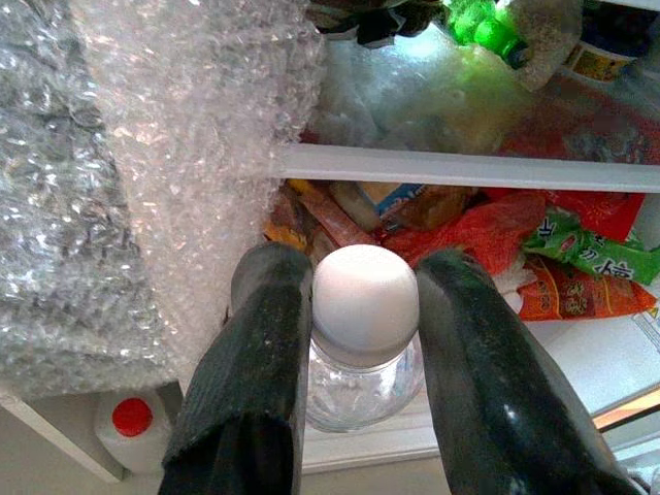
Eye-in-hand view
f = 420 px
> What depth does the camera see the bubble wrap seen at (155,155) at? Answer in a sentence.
The camera sees the bubble wrap seen at (155,155) at a depth of 5.4 inches.
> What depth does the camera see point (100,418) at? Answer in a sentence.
The camera sees point (100,418) at a depth of 20.1 inches.
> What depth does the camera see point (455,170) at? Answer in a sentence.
The camera sees point (455,170) at a depth of 14.2 inches.
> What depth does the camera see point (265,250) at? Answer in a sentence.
The camera sees point (265,250) at a depth of 3.8 inches.
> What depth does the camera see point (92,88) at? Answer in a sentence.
The camera sees point (92,88) at a depth of 4.4 inches.
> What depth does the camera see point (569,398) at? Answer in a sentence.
The camera sees point (569,398) at a depth of 2.3 inches.
